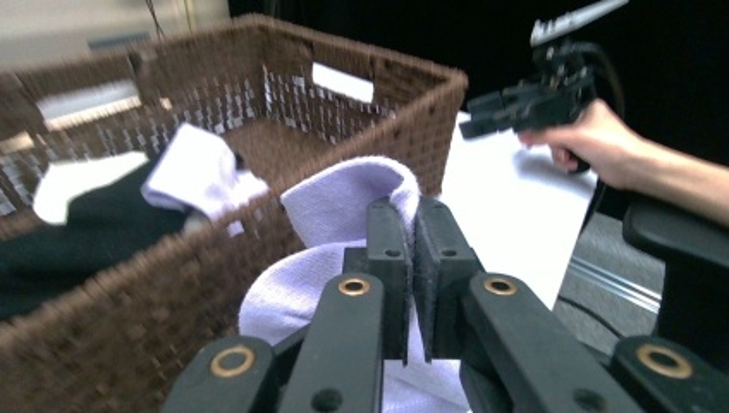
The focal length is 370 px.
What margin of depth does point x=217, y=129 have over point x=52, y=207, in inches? Point x=217, y=129 is 6 inches farther back.
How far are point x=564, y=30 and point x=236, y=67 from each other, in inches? It comes to 14 inches.
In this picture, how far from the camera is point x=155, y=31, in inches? It's 56 inches away.
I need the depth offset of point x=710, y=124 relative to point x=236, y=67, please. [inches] By about 19 inches.
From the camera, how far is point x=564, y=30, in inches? The camera is 14 inches from point x=564, y=30.
